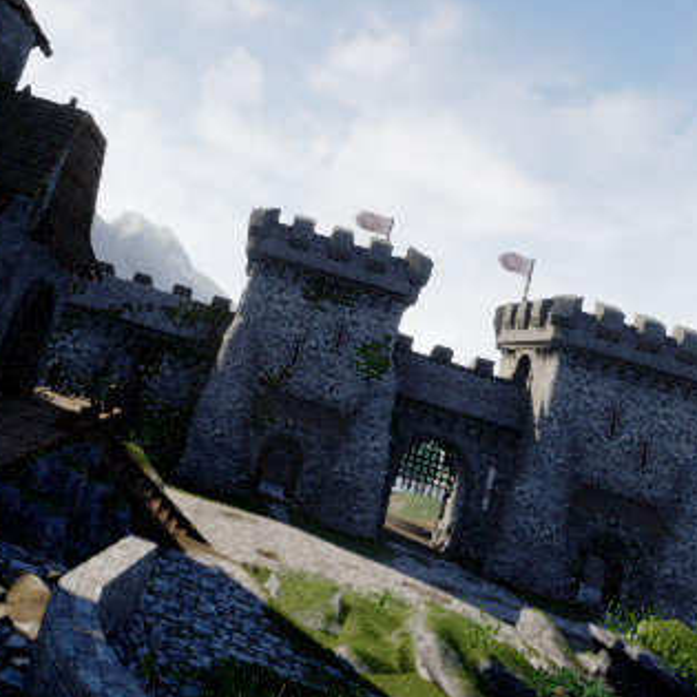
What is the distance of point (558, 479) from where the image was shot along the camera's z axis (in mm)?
46654

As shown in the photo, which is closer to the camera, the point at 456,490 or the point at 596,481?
the point at 596,481

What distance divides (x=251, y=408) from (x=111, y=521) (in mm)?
26307

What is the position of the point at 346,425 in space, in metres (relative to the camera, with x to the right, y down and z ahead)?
(-0.43, 4.32, 45.27)

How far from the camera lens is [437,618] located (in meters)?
18.2

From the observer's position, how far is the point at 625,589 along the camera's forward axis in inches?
1883

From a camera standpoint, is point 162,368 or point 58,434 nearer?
point 58,434

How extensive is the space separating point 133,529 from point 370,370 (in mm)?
26613

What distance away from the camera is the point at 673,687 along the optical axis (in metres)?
17.6

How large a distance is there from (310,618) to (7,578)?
10.2m

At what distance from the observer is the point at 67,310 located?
45331 mm

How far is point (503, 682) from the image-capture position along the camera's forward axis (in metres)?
17.3

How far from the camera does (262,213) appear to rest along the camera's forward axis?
144ft

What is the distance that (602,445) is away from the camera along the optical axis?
47.8m

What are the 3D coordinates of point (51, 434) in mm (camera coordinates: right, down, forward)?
(-7838, 2205, 18510)

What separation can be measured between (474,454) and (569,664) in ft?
101

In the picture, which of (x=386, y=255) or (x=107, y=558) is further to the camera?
(x=386, y=255)

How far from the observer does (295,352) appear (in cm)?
4486

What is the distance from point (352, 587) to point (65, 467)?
61.1 feet

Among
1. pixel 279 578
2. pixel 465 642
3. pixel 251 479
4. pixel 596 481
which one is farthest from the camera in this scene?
pixel 596 481

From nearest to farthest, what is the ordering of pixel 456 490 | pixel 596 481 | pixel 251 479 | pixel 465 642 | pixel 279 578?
1. pixel 465 642
2. pixel 279 578
3. pixel 251 479
4. pixel 596 481
5. pixel 456 490

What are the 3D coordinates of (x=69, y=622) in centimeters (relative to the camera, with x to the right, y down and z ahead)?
(-264, 250, 695)

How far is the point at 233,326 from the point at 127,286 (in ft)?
26.5
